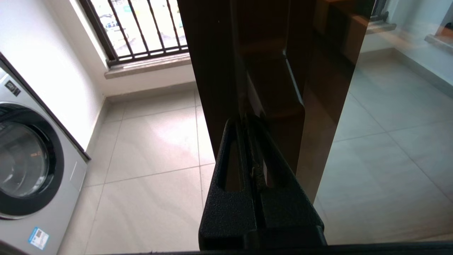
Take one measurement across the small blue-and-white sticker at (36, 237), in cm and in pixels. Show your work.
Actual span ≈ 8.0 cm
Endpoints: (31, 234), (46, 242)
Span in pixels = sqrt((46 - 31)^2 + (242 - 234)^2) = 17 px
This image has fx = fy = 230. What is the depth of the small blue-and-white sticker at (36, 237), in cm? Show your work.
Distance = focal length * actual span / span in pixels = 230 * 8.0 / 17 = 108.2 cm
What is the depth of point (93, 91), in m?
1.768
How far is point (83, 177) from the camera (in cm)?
135.0
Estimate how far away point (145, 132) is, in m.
1.472
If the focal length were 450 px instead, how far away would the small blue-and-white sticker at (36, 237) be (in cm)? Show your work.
Distance = focal length * actual span / span in pixels = 450 * 8.0 / 17 = 211.8 cm
